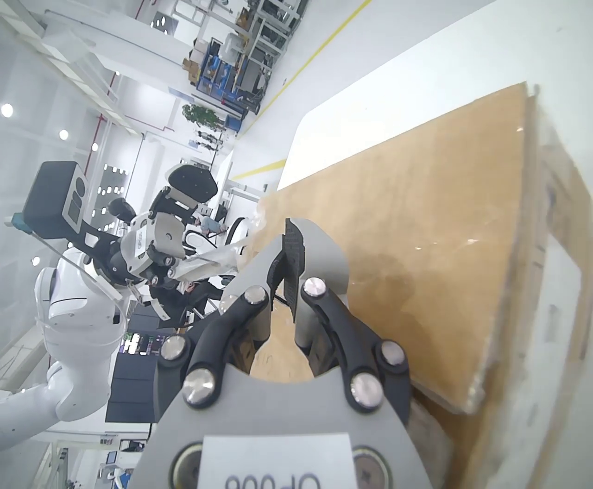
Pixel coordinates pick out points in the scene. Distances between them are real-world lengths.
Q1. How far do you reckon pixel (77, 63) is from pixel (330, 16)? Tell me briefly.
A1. Straight line: 5.3 m.

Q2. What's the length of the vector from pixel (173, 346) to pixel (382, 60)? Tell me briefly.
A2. roughly 1.9 m

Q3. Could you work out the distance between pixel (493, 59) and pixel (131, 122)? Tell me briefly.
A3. 8.3 m

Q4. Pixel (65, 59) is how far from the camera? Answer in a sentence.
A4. Pixel (65, 59) sits about 3.8 m away.

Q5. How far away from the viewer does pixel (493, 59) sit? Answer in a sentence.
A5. Its depth is about 0.2 m.

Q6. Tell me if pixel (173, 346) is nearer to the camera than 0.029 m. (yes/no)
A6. no

